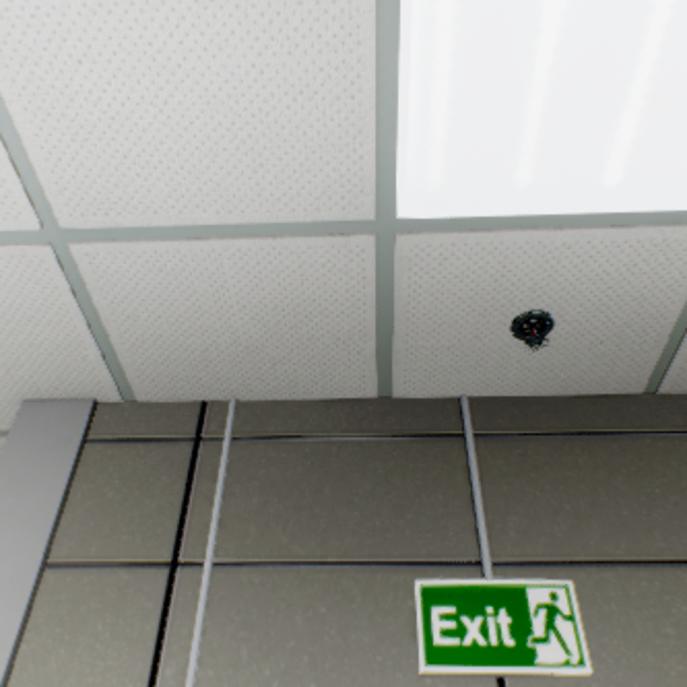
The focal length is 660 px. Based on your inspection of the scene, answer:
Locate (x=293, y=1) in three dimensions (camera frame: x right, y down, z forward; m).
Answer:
(-0.11, -0.77, 1.54)

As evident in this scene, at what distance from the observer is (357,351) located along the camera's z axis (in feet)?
7.76

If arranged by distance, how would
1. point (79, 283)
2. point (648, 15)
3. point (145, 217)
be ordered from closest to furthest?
1. point (648, 15)
2. point (145, 217)
3. point (79, 283)

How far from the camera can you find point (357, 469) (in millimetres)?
2333

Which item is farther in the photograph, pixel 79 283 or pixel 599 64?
pixel 79 283

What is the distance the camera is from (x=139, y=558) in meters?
2.13

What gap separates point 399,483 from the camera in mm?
2286

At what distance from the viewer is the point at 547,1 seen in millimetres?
1534

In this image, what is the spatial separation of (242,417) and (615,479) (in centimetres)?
136

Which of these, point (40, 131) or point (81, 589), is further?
point (81, 589)

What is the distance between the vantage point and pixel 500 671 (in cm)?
181

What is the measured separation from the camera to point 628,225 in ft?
6.50

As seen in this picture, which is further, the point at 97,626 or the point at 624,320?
the point at 624,320

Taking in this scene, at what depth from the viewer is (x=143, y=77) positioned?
5.45 feet

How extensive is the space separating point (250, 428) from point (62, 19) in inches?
56.6

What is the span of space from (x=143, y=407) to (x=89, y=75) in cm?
130

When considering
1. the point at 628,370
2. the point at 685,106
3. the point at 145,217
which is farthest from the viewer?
the point at 628,370

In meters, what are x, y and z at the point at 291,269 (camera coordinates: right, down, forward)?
(-0.16, -0.23, 2.10)

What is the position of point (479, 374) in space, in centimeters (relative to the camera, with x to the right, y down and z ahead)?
(50, 12, 245)

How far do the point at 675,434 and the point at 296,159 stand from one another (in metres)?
1.66

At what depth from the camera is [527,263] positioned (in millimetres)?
2068

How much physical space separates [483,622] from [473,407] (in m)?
0.83

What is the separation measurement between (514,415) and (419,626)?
90 centimetres
